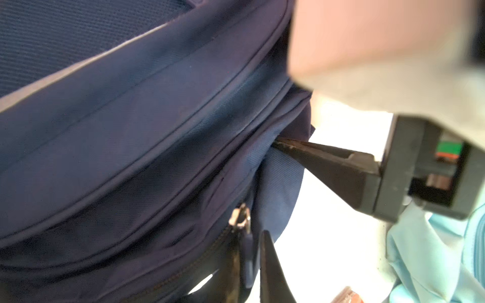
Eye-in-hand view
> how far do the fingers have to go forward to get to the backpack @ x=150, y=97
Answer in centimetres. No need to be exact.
2 cm
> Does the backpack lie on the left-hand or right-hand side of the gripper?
Left
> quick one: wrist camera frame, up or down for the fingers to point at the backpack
Up
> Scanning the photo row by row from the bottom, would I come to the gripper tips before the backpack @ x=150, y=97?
Yes
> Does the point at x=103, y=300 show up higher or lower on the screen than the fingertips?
Lower
